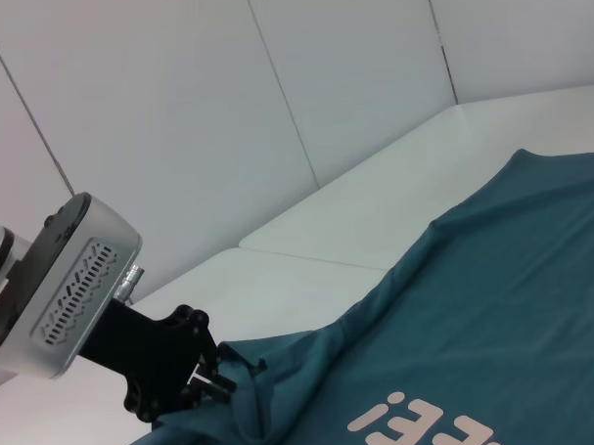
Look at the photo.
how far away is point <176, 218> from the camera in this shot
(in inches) 36.6 in
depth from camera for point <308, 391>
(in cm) 50.3 cm
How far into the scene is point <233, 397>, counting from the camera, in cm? 48.0 cm
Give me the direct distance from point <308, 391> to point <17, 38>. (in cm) 60.2 cm
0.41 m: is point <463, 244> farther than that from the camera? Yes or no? yes
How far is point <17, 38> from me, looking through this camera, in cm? 78.3 cm
